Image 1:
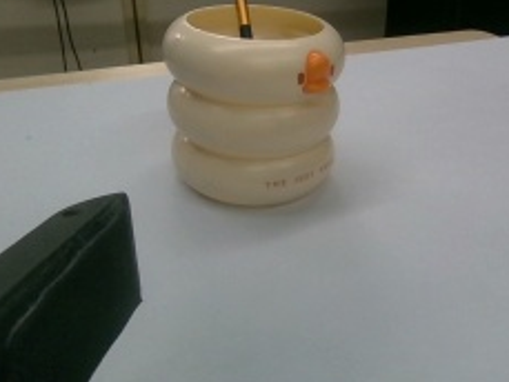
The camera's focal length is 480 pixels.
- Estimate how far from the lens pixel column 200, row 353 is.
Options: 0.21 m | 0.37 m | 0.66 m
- 0.21 m
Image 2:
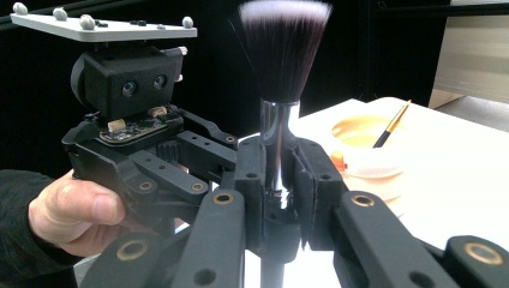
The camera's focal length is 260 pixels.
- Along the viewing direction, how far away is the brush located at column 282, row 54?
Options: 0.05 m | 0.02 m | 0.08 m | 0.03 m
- 0.08 m
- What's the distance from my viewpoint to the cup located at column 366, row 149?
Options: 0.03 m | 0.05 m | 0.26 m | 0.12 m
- 0.26 m
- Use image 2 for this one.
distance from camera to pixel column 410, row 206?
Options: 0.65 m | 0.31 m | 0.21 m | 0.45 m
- 0.31 m
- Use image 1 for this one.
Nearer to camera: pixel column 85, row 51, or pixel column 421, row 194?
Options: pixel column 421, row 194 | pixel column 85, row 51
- pixel column 421, row 194
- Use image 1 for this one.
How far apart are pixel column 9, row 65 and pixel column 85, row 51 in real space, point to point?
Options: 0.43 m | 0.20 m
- 0.20 m
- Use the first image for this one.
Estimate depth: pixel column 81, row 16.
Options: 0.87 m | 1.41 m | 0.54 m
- 1.41 m
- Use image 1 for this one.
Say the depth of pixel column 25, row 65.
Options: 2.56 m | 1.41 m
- 1.41 m
